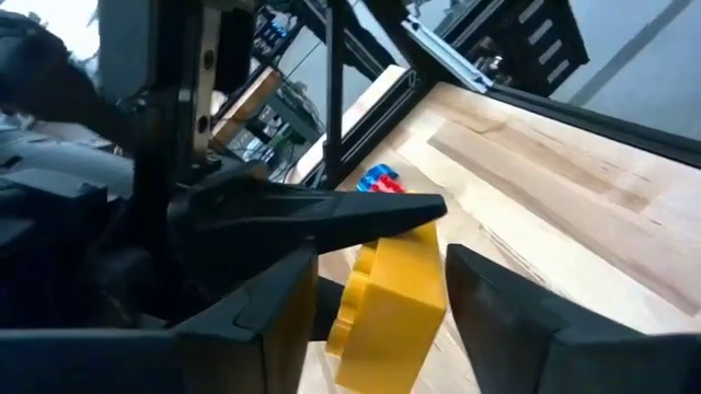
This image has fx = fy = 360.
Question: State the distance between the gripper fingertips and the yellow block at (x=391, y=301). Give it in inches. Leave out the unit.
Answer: 1.1

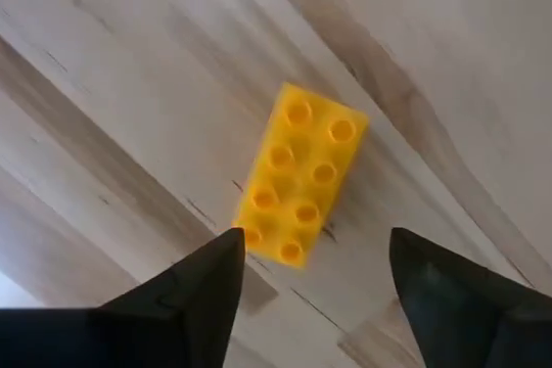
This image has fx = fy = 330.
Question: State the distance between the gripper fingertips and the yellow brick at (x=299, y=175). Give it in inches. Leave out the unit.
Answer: 1.0

